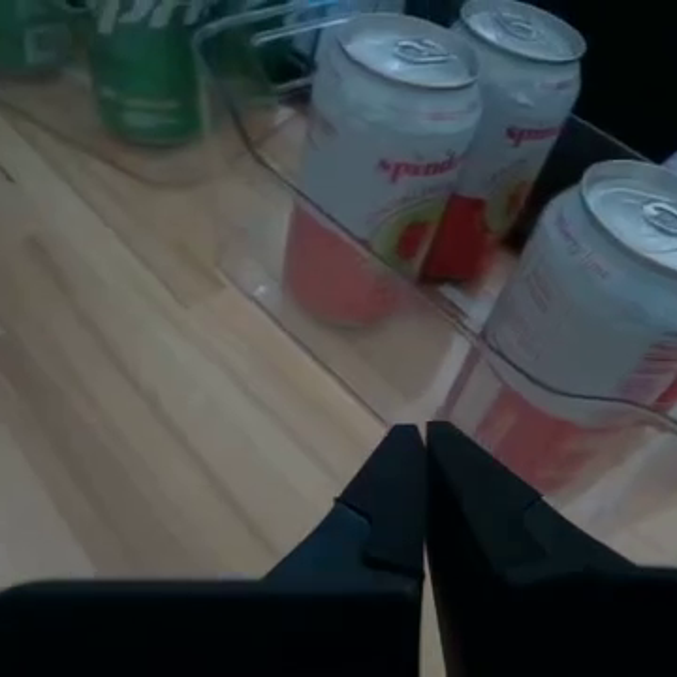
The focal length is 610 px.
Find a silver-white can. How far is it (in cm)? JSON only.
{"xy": [625, 290], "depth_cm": 18.2}
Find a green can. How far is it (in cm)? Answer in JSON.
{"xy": [14, 31], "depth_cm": 36.2}
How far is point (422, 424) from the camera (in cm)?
27.1
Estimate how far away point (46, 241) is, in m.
0.299
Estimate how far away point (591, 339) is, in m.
0.192
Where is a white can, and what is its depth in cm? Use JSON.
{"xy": [393, 113], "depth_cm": 22.1}
